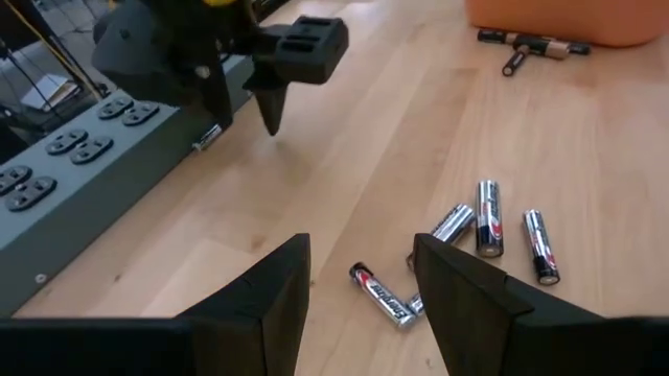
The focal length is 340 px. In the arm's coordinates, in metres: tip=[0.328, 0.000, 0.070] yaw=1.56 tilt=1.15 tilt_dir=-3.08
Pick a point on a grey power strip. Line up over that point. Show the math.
Grey power strip: pixel (63, 157)
Going straight down, the gripper lands at: (386, 349)
Error right in the picture ~ -0.244 m
Error up in the picture ~ 0.149 m
Picture right, in the arm's axes = (cos(yaw), sin(yaw)) = (cos(1.56), sin(1.56)) = (0.011, 1.000)
Picture up, in the arm's axes = (-sin(yaw), cos(yaw)) = (-1.000, 0.011)
Move = error right * picture right + error up * picture up = -0.244 * (0.011, 1.000) + 0.149 * (-1.000, 0.011) = (-0.152, -0.242) m
New position = tip + move = (0.328, 0.000) + (-0.152, -0.242) = (0.176, -0.242) m
Distance to move = sqrt((-0.152)**2 + (-0.242)**2) = 0.286 m
Lined up already (within 0.02 m)? 0.286 >= 0.02, so no
